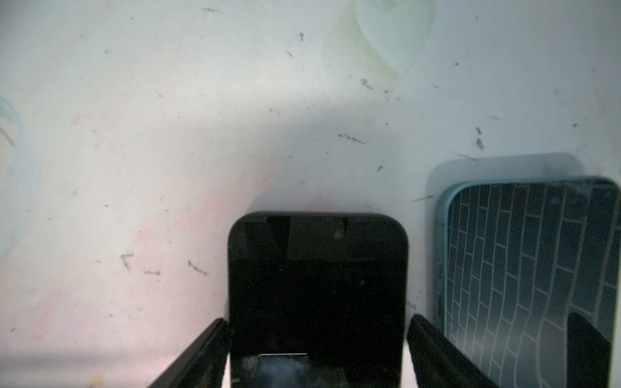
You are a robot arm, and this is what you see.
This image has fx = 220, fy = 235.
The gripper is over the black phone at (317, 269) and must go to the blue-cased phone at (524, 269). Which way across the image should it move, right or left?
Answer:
Right
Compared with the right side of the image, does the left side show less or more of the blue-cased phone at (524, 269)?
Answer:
Less
